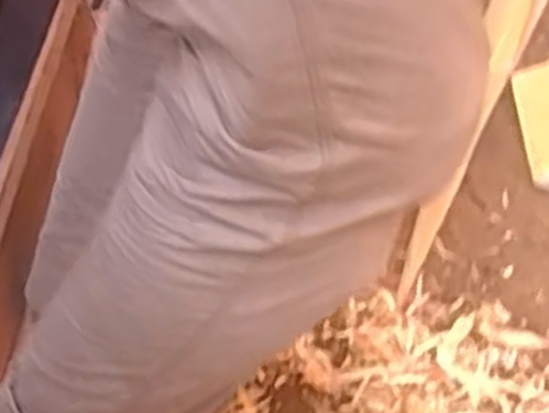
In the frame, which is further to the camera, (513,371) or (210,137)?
(513,371)

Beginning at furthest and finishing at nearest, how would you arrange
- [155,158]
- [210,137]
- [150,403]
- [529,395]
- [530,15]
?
[529,395]
[530,15]
[150,403]
[155,158]
[210,137]

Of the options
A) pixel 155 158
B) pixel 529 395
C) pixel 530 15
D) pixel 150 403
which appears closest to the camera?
pixel 155 158

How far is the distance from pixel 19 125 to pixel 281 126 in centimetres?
56.9

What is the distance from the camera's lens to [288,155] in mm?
437

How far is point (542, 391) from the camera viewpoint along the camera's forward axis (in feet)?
3.29

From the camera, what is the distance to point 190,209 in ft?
1.59

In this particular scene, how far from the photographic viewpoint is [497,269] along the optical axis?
1.22m

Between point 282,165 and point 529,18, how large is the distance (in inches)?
20.94

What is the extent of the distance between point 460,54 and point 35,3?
2.440 feet

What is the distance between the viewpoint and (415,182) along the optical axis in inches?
18.98

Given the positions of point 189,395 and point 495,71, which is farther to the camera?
point 495,71

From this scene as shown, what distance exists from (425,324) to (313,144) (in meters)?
0.72

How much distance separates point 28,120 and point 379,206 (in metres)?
0.56

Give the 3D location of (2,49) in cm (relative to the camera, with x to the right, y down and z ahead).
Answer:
(-32.5, -18.9, 102.2)

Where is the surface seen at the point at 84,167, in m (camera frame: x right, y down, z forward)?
(-0.186, -0.038, 0.834)

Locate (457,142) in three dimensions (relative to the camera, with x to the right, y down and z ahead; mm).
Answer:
(97, -33, 482)

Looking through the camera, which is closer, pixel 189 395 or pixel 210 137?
pixel 210 137

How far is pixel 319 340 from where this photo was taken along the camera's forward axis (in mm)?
1054

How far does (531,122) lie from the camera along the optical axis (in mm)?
1403

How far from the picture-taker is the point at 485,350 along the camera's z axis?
1050mm

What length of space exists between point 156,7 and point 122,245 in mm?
168

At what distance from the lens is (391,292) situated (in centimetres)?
112.7
